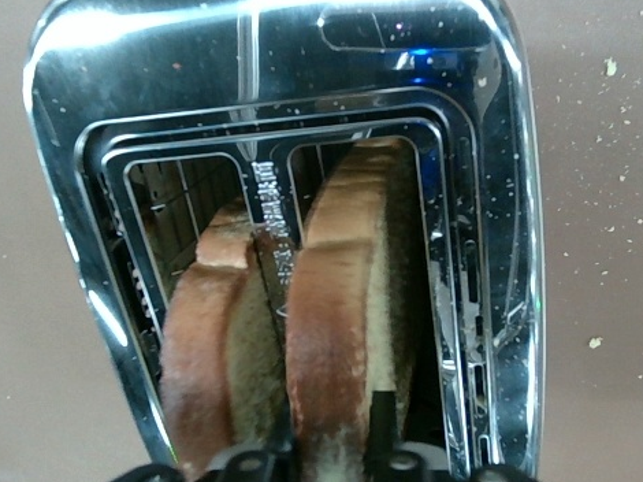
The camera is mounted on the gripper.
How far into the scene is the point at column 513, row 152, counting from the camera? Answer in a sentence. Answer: From where the picture was taken, the point at column 513, row 152 is about 136 millimetres away.
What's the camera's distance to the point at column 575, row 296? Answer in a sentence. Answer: The point at column 575, row 296 is at a depth of 343 millimetres.
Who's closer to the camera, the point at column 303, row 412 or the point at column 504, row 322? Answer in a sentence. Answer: Out of the point at column 303, row 412 and the point at column 504, row 322, closest to the camera is the point at column 303, row 412.
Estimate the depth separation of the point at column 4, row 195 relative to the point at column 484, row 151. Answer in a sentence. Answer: The extra depth of the point at column 4, row 195 over the point at column 484, row 151 is 271 millimetres.
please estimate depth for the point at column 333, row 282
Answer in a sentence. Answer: The camera sees the point at column 333, row 282 at a depth of 128 millimetres.
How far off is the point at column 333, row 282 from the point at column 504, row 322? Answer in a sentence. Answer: A string stretched from the point at column 504, row 322 to the point at column 333, row 282 would measure 63 millimetres.
